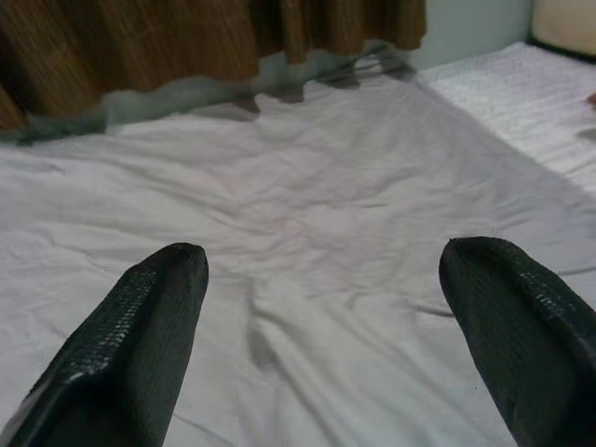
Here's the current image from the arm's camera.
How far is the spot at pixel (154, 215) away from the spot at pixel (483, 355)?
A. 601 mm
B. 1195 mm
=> A.
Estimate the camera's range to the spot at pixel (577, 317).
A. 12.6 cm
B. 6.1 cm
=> B.
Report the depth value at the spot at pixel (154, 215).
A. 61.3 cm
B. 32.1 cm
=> A.
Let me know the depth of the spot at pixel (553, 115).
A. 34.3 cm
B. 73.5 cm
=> B.
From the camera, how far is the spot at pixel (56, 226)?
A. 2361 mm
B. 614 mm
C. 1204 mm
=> B.
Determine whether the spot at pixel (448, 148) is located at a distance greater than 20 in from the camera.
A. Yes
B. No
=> A.
